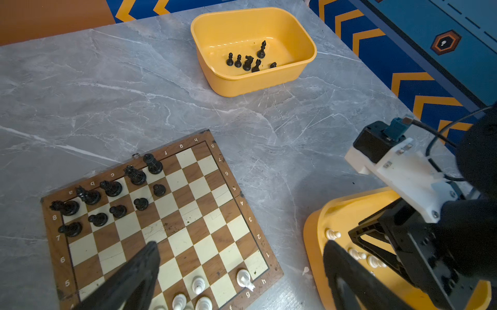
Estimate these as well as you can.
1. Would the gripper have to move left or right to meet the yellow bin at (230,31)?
Left
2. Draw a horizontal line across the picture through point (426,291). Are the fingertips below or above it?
Above
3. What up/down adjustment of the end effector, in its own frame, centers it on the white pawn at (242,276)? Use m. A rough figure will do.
Down: 0.15 m
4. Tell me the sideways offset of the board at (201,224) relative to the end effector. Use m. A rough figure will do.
Left: 0.06 m
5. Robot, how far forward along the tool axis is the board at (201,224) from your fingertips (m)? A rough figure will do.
0.12 m
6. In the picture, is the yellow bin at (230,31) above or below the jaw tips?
Above
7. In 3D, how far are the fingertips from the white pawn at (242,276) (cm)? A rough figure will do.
17 cm
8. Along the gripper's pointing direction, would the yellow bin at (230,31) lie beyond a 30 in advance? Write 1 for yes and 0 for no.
0
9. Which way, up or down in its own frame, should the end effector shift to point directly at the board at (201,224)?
Down
